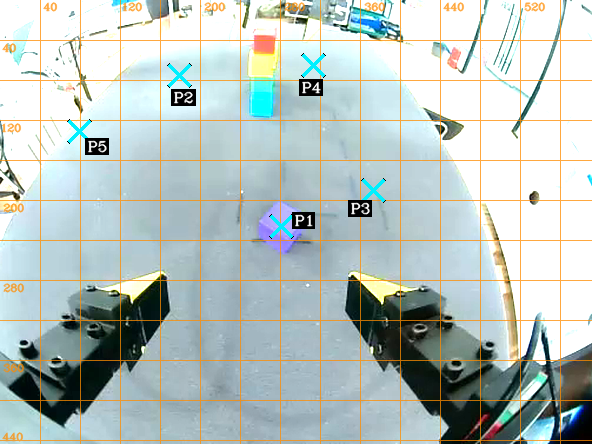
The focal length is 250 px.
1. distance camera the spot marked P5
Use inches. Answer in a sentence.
The scene depth at the spot marked P5 is 11.3 inches.
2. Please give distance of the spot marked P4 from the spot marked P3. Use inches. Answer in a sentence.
In the real scene, the spot marked P4 and the spot marked P3 are separated by 13.7 inches, point to point.
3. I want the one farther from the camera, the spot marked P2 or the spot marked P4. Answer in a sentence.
Comparing how far the spot marked P2 and the spot marked P4 are from the camera, the farther is the spot marked P4.
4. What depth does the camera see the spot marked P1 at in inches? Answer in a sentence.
The spot marked P1 appears at a camera distance of 8.4 inches.
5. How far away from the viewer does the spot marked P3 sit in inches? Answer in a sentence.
The spot marked P3 lies at roughly 11.4 inches from the camera.
